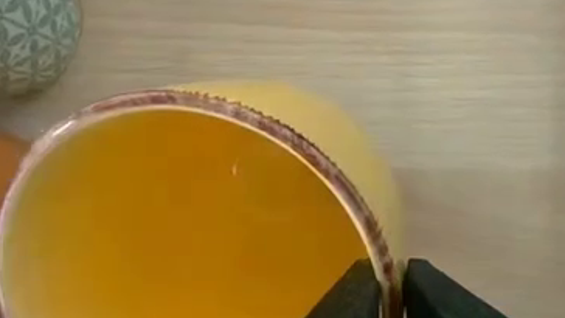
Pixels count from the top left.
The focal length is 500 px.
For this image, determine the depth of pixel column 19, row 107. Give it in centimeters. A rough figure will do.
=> about 24 cm
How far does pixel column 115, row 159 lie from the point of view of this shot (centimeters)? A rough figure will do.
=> about 13 cm
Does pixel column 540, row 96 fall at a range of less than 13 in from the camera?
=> yes
